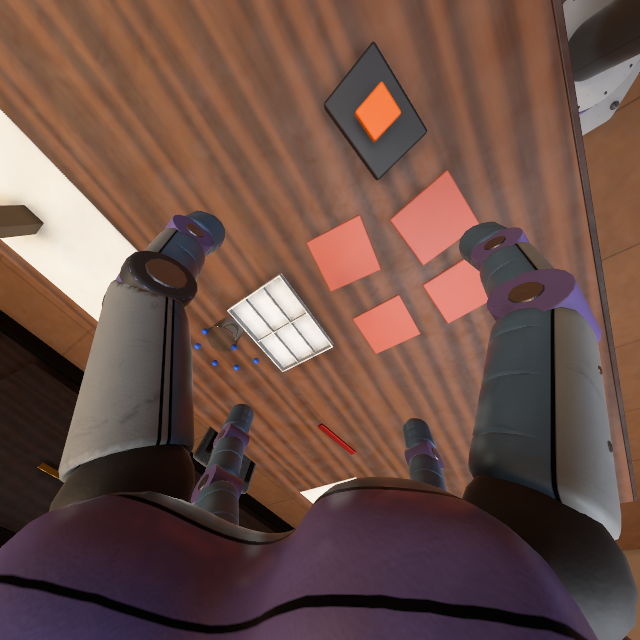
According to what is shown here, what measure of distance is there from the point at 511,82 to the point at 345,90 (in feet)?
0.747

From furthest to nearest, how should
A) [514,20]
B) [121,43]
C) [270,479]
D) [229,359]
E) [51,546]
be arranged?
[270,479] > [229,359] > [121,43] > [514,20] > [51,546]

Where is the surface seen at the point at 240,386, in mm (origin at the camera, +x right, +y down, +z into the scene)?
(-219, 183, 632)

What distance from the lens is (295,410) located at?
2.157 ft

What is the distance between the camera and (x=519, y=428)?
48 millimetres

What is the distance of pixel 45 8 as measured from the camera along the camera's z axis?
1.049 ft

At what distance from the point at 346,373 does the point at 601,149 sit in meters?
1.392

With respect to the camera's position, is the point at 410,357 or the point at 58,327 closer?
the point at 410,357

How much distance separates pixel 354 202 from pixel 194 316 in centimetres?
42.8

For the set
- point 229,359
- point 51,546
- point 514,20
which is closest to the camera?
point 51,546

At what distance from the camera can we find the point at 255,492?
244.2 centimetres

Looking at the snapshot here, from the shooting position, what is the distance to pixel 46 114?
1.238 feet

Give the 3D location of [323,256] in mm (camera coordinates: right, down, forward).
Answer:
(7, -122, 441)

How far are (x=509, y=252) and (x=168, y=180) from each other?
20.40 inches

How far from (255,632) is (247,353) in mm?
579

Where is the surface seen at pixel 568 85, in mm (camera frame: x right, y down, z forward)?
(337, -318, 311)

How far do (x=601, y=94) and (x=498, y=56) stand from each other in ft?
2.999

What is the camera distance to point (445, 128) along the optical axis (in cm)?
34.3

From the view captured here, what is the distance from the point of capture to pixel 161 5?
1.013 feet

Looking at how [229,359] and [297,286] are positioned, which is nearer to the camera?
[297,286]

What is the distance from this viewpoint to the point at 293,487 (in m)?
0.854

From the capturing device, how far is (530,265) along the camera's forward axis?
78 millimetres
